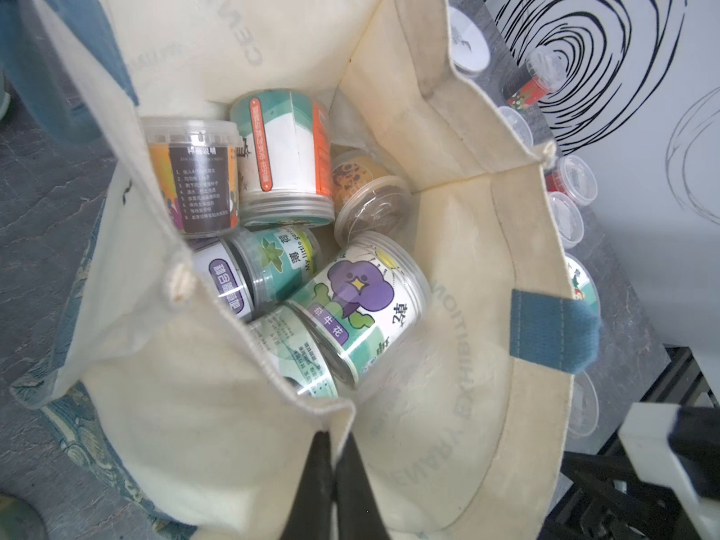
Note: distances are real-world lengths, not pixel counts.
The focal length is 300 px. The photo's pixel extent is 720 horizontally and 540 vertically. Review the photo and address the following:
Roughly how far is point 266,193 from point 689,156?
25.39 inches

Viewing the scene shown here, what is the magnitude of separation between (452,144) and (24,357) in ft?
1.018

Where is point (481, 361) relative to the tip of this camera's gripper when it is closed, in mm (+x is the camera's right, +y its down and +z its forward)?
(83, 2, 100)

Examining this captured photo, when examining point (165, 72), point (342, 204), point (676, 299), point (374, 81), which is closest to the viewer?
point (165, 72)

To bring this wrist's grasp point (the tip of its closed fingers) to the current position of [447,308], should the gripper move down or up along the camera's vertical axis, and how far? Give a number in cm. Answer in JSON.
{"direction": "up", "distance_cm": 2.7}

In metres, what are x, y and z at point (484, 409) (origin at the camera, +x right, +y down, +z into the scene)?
(0.072, 0.077, 0.186)

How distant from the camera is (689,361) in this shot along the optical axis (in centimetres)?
55.7

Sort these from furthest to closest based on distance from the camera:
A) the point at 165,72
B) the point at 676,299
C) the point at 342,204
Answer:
the point at 676,299, the point at 342,204, the point at 165,72

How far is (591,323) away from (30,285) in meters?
0.362

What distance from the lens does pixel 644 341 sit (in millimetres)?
521

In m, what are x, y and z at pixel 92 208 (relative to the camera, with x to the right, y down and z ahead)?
(-0.220, -0.048, 0.228)

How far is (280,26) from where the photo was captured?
0.548ft

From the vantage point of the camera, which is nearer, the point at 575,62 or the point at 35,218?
the point at 35,218

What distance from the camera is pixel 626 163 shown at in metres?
0.564

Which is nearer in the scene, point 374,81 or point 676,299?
point 374,81

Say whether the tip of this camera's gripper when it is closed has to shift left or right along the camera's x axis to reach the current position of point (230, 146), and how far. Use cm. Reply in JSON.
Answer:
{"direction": "left", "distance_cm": 7.0}

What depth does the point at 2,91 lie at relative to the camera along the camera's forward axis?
0.201 m

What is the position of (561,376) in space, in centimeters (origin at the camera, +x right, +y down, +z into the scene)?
(10.6, 5.4, 17.2)

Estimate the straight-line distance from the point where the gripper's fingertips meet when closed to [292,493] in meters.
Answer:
0.023

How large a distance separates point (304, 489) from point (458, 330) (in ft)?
0.509

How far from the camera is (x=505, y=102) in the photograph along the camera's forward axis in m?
0.548

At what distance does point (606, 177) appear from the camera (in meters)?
0.589

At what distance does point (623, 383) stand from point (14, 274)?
698mm

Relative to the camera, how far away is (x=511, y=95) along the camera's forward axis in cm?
53.7

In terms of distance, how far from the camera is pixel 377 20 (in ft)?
0.558

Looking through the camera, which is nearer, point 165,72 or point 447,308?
point 165,72

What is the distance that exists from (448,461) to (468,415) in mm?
27
